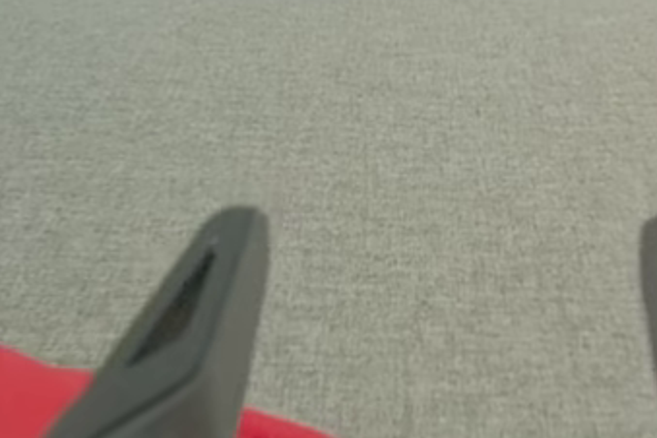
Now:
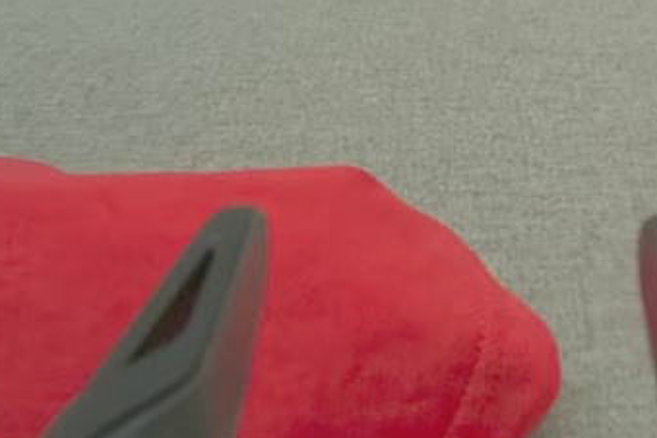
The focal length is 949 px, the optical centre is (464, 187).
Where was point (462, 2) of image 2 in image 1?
[323, 30]
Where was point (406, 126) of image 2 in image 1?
[240, 170]
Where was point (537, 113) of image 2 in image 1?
[385, 160]
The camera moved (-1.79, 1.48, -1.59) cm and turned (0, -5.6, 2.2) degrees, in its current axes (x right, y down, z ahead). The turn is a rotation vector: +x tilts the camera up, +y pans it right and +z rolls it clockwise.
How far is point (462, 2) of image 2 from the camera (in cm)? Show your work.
Same point in image 1: (323, 30)
Lens distortion: small
With the camera's turn undone = (323, 30) rotated by (0, 5.6, -2.2) degrees = (411, 35)
Disparity in x = 411 - 462 = -51 px
Pixels from centre = 411 - 464 = -53 px
Depth = (focal length * move right - pixels from centre * move ahead) / disparity = (949 * (-1.79) - (-53) * (-1.59)) / (-51) = (-1698.71 - 84.27) / (-51) = -1782.98 / (-51) = 35.0 cm
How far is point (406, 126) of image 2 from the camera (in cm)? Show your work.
Same point in image 1: (240, 170)
Lens distortion: small
With the camera's turn undone = (240, 170) rotated by (0, 5.6, -2.2) degrees = (336, 177)
Disparity in x = 336 - 406 = -70 px
Pixels from centre = 336 - 464 = -128 px
Depth = (focal length * move right - pixels from centre * move ahead) / disparity = (949 * (-1.79) - (-128) * (-1.59)) / (-70) = (-1698.71 - 203.52) / (-70) = -1902.23 / (-70) = 27.2 cm
